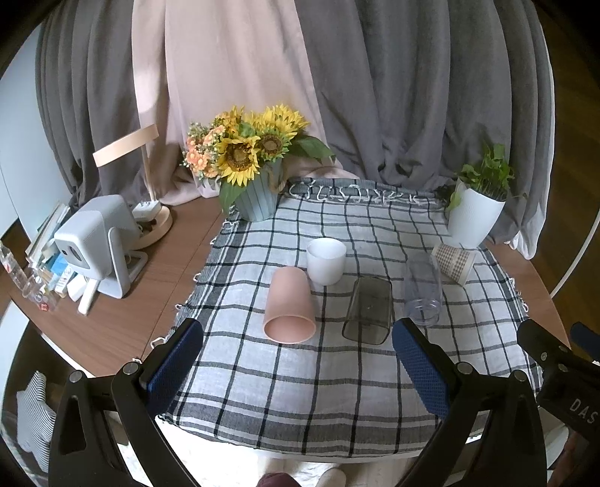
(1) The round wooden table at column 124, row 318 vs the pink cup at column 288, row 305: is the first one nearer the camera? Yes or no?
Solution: no
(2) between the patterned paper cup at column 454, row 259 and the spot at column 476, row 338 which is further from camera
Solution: patterned paper cup at column 454, row 259
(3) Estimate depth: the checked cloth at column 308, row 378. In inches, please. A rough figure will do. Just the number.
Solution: 11
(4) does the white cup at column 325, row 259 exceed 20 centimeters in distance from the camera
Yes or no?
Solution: yes
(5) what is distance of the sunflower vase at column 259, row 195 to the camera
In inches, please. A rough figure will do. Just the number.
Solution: 20
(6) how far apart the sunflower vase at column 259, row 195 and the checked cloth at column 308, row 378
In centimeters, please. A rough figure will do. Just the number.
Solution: 40
